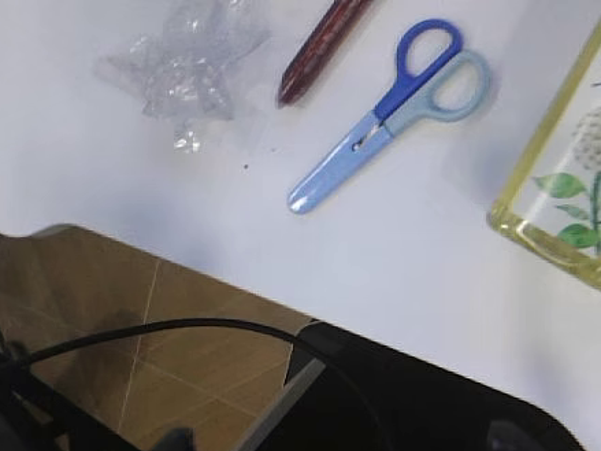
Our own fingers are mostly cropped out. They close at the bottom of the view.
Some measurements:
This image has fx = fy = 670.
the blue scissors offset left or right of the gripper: 42 mm to the right
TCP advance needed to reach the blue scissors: 238 mm
